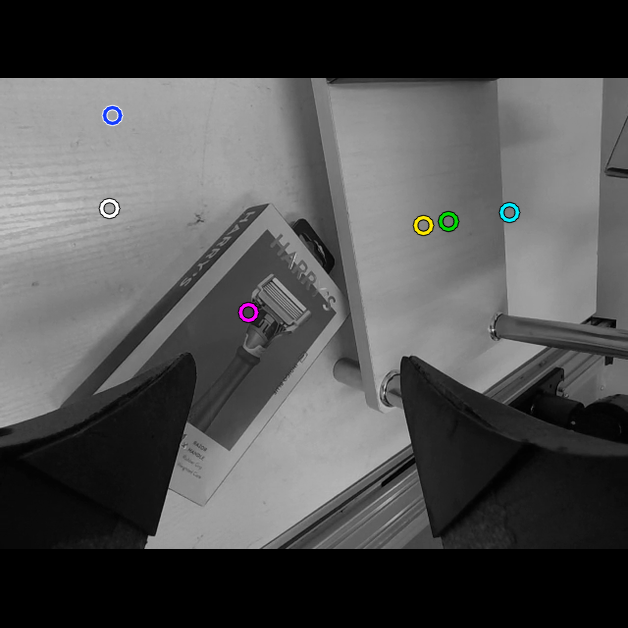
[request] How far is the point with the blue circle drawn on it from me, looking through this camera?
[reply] I'd estimate 23.3 cm.
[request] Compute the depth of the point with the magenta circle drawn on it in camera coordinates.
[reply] About 26.8 cm from the camera.
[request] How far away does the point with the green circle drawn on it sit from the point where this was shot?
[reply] 32.9 cm.
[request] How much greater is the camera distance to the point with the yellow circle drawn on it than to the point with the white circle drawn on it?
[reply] About 7.2 cm further away.
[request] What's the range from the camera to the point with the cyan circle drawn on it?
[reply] The depth is 49.8 cm.
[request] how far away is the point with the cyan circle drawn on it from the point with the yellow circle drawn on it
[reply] I'd say 25.8 cm.
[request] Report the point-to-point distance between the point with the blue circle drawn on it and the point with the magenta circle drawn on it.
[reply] Around 14.7 cm.
